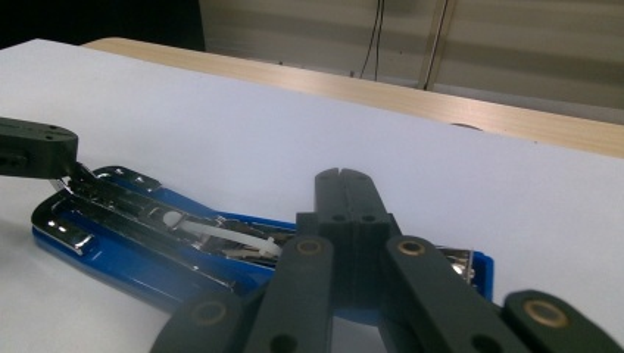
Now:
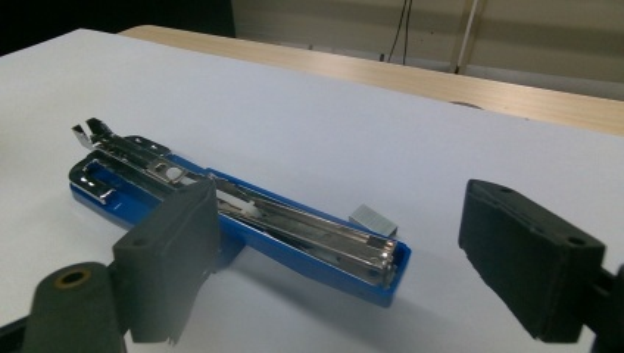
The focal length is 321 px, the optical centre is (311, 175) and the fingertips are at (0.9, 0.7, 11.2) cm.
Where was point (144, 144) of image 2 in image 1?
[127, 176]
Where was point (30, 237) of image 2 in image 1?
out of view
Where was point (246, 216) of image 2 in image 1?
[267, 257]
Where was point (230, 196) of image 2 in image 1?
[245, 236]
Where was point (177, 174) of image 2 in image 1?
[176, 219]
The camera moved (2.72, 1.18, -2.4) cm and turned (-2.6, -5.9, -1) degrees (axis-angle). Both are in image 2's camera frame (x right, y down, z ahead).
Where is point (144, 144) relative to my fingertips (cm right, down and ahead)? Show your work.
Match in image 1: (127, 176)
Lens distortion: small
Without the rotation = (127, 176) rotated by (2.6, 5.9, 1) degrees = (169, 159)
Disparity in x = 169 - 144 = 25 px
Pixels from centre = 169 - 311 = -142 px
Depth = (focal length * move right - pixels from centre * move ahead) / disparity = (321 * 2.72 - (-142) * (-2.4)) / 25 = (873.12 - 340.8) / 25 = 532.32 / 25 = 21.3 cm
Right of the camera = (x - centre x) * depth / focal length = (144 - 311) * 21.3 / 321 = -11.1 cm
Down from the camera = (y - centre y) * depth / focal length = (144 - 175) * 21.3 / 321 = -2.1 cm
Offset = (right, down, depth) - fingertips = (-11.1, -2.1, 21.3) - (0.9, 0.7, 11.2) = (-12.0, -2.8, 10.1) cm
Would closing now pinch that exact spot? no
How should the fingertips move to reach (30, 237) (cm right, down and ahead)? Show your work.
Match in image 1: out of view, so can't triangulate
Estimated depth ~ 18.6 cm
Right of the camera ~ -16.5 cm
Down from the camera ~ 3.6 cm
Offset = (right, down, depth) - fingertips = (-16.5, 3.6, 18.6) - (0.9, 0.7, 11.2) = (-17.4, 2.9, 7.4) cm
Would closing now pinch that exact spot? no
